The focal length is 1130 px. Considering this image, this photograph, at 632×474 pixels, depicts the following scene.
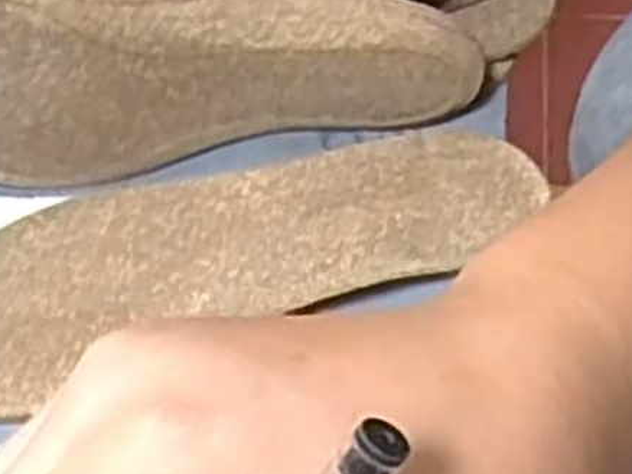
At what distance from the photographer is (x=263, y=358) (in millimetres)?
199

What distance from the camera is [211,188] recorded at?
43.8 centimetres

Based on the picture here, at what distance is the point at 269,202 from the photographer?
1.412 feet

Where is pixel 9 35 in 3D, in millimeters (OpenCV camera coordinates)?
(-110, -73, 410)

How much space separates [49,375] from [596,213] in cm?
22.5

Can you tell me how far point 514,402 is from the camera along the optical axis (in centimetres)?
20.8

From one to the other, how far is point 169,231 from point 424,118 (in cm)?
11.0

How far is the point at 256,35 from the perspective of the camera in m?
0.42

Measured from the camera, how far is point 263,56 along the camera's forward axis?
42.4 cm

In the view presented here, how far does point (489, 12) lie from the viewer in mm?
460

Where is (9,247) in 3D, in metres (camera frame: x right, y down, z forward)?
(-0.117, 0.004, 0.430)

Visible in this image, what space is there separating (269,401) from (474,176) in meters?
0.27

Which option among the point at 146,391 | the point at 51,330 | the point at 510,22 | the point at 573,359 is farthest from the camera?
the point at 510,22

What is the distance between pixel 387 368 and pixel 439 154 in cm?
24.3

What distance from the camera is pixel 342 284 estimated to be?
0.40m

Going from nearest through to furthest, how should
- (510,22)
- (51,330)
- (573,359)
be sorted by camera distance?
(573,359) → (51,330) → (510,22)

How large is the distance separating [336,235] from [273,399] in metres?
0.23

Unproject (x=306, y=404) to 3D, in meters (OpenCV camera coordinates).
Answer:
(-0.002, 0.028, 0.190)

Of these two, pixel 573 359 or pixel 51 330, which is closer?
pixel 573 359

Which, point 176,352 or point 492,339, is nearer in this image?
point 176,352

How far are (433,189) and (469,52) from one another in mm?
53

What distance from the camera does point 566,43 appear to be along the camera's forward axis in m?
1.08

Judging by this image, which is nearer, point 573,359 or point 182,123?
point 573,359
